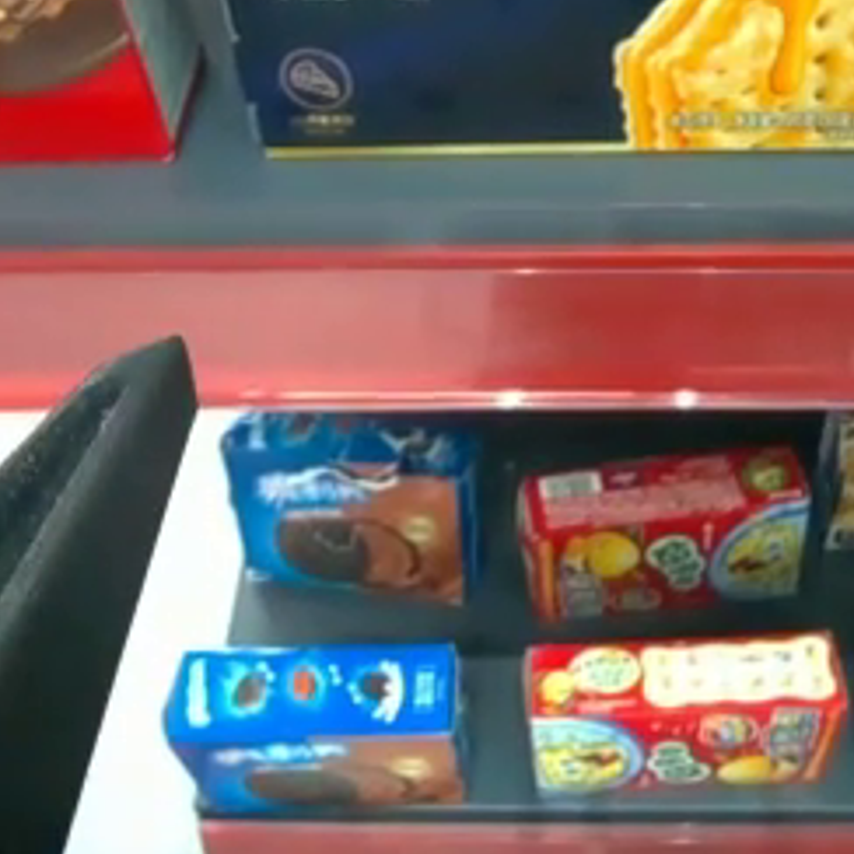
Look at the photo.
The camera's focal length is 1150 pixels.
Can u tell how long the blue snack box at (309, 726) is
(Unit: cm) A rough figure will do. Don't use digits.
Thirteen centimetres.
How far does the blue snack box at (309, 726) lie from the point of view of this shot, in cm? A rough figure will do. Don't use digits.
Fifty-two centimetres.
